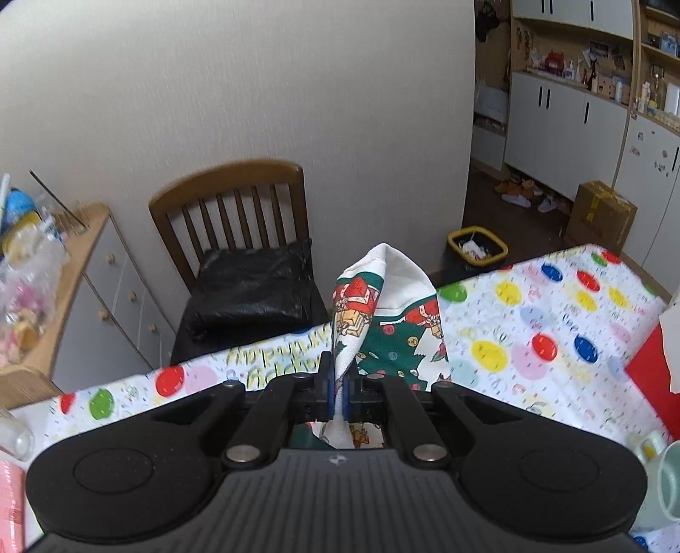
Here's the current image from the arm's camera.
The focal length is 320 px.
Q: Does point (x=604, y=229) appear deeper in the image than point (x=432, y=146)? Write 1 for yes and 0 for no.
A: 1
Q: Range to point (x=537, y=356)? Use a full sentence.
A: In this image, the depth of point (x=537, y=356) is roughly 0.328 m.
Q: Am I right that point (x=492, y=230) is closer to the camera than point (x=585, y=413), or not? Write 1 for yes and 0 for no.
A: 0
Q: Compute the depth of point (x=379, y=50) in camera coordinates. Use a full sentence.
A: The distance from the camera to point (x=379, y=50) is 0.772 m.
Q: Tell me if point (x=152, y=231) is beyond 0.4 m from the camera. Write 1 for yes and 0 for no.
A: 1
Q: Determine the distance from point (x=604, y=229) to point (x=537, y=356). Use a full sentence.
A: A straight line from point (x=604, y=229) to point (x=537, y=356) would be 1.719 m long.
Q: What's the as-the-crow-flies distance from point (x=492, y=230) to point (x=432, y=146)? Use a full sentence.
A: The straight-line distance between point (x=492, y=230) and point (x=432, y=146) is 1.044 m.
